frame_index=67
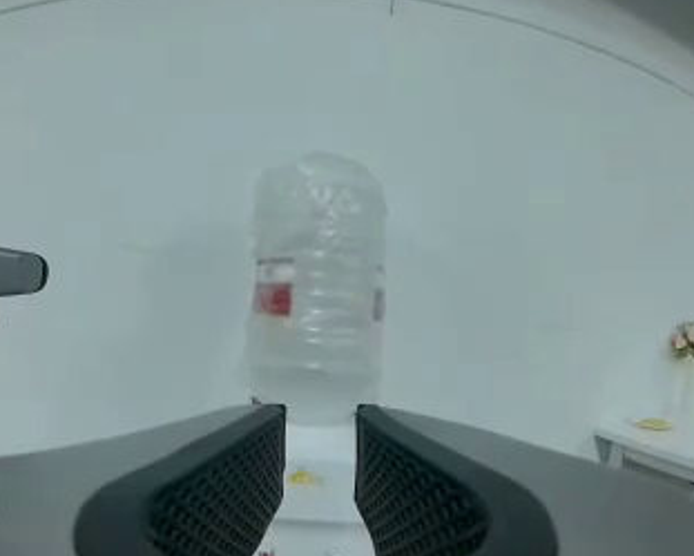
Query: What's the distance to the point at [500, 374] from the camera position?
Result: 0.844m
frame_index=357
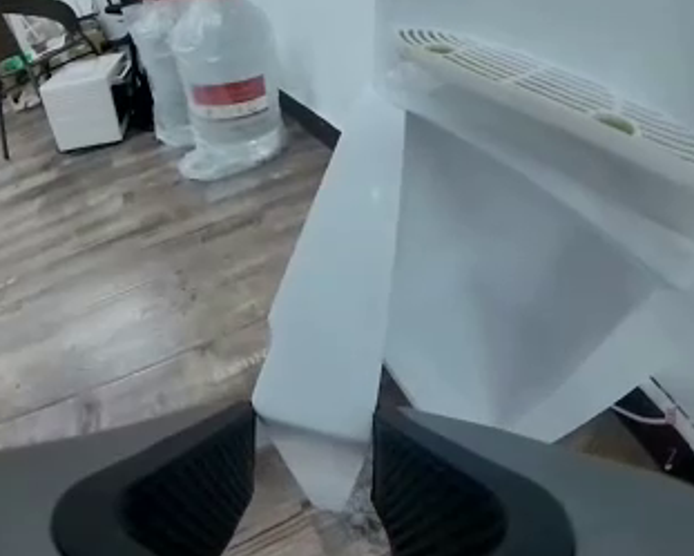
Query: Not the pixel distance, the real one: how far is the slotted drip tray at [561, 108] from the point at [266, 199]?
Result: 0.748m
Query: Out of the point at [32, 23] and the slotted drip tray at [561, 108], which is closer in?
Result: the slotted drip tray at [561, 108]
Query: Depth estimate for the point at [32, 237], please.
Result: 0.699m
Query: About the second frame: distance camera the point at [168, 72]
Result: 0.814m
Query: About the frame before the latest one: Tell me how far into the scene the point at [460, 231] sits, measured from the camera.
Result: 0.867m
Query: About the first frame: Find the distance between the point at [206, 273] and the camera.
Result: 0.769m
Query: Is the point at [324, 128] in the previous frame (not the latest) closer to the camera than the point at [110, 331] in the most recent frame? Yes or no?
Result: no
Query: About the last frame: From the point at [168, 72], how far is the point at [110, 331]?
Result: 0.773m
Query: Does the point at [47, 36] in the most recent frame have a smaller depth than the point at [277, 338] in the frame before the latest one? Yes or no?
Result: no
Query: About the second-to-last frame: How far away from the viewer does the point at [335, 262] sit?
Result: 0.558m
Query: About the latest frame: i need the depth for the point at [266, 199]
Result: 0.807m
